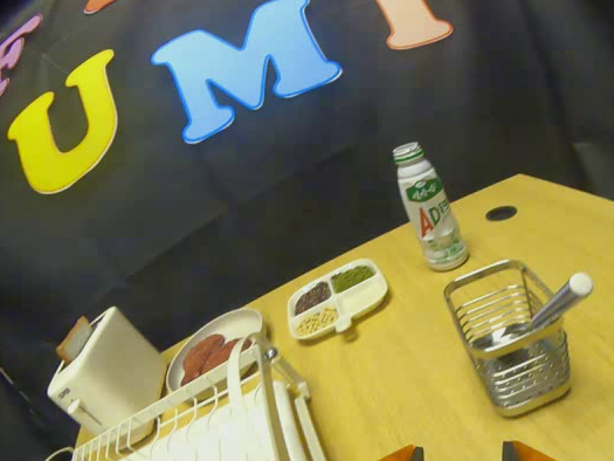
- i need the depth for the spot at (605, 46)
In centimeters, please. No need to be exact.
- 58 cm
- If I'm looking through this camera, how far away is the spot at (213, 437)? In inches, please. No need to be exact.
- 15 in
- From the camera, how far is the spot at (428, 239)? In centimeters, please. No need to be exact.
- 48 cm
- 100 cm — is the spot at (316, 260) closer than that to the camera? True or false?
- true
